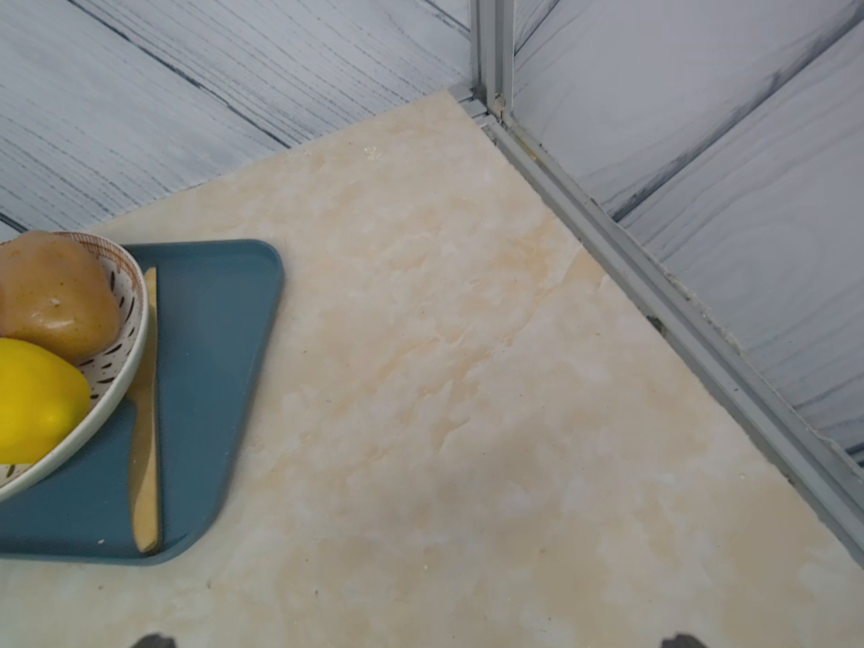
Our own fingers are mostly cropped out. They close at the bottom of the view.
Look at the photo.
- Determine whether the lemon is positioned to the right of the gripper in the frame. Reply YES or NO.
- NO
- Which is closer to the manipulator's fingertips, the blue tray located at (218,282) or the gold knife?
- The gold knife
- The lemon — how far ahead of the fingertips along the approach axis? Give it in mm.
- 141mm
